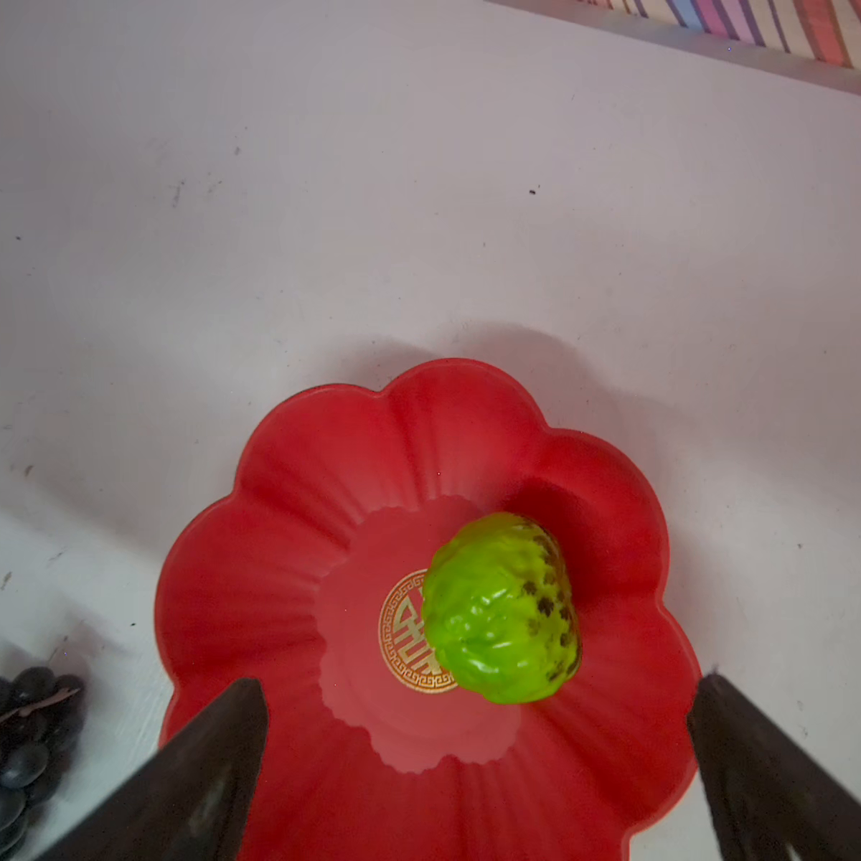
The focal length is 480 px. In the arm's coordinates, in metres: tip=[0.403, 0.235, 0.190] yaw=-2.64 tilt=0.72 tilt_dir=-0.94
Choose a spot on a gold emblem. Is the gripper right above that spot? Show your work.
Gold emblem: pixel (407, 653)
Spot straight below the gripper: (503, 627)
Gap right in the picture ≈ -0.057 m
Gap up in the picture ≈ -0.022 m
Picture right, in the arm's axes = (cos(yaw), sin(yaw)) = (cos(-2.64), sin(-2.64)) = (-0.877, -0.481)
Picture up, in the arm's axes = (-sin(yaw), cos(yaw)) = (0.481, -0.877)
Move = gap right × picture right + gap up × picture up = -0.057 × (-0.877, -0.481) + (-0.022) × (0.481, -0.877) = (0.039, 0.047) m
Target = tip + move = (0.403, 0.235) + (0.039, 0.047) = (0.442, 0.282) m
Distance to move = √(0.039² + 0.047²) = 0.061 m
Lined up (within 0.02 m)? 0.061 ≥ 0.02, so no
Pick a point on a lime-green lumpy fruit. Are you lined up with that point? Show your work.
Lime-green lumpy fruit: pixel (499, 596)
Spot straight below the gripper: (503, 627)
Gap right in the picture ≈ -0.002 m
Gap up in the picture ≈ 0.011 m
Picture right, in the arm's axes = (cos(yaw), sin(yaw)) = (cos(-2.64), sin(-2.64)) = (-0.877, -0.481)
Picture up, in the arm's axes = (-sin(yaw), cos(yaw)) = (0.481, -0.877)
Move = gap right × picture right + gap up × picture up = -0.002 × (-0.877, -0.481) + 0.011 × (0.481, -0.877) = (0.007, -0.009) m
Target = tip + move = (0.403, 0.235) + (0.007, -0.009) = (0.410, 0.226) m
Distance to move = √(0.007² + (-0.009)²) = 0.011 m
Lined up (within 0.02 m)? 0.011 < 0.02, so yes
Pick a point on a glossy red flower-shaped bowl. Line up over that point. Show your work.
Glossy red flower-shaped bowl: pixel (402, 769)
Spot straight below the gripper: (503, 627)
Gap right in the picture ≈ -0.058 m
Gap up in the picture ≈ -0.075 m
Picture right, in the arm's axes = (cos(yaw), sin(yaw)) = (cos(-2.64), sin(-2.64)) = (-0.877, -0.481)
Picture up, in the arm's axes = (-sin(yaw), cos(yaw)) = (0.481, -0.877)
Move = gap right × picture right + gap up × picture up = -0.058 × (-0.877, -0.481) + (-0.075) × (0.481, -0.877) = (0.015, 0.094) m
Target = tip + move = (0.403, 0.235) + (0.015, 0.094) = (0.418, 0.329) m
Distance to move = √(0.015² + 0.094²) = 0.095 m
Lined up before moving (within 0.02 m)? 0.095 ≥ 0.02, so no
